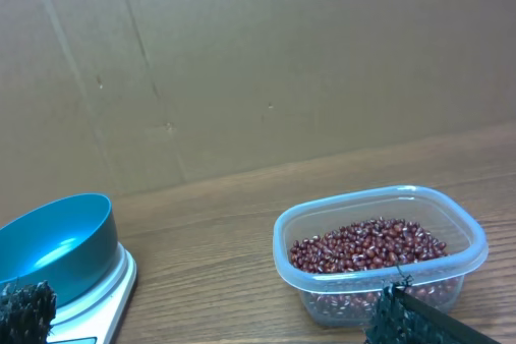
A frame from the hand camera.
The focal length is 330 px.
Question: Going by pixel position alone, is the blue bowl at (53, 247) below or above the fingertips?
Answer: Above.

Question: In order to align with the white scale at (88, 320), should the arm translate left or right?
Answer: Left.

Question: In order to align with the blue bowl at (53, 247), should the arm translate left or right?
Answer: Left.

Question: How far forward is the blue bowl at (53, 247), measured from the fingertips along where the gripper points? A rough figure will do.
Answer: 30 centimeters.

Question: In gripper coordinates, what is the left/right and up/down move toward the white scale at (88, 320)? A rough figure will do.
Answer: 14 centimeters left, 21 centimeters down.

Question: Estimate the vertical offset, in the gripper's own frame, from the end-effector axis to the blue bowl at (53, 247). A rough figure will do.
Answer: 20 centimeters down.

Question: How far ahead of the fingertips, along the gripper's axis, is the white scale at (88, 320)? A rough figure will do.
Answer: 18 centimeters.

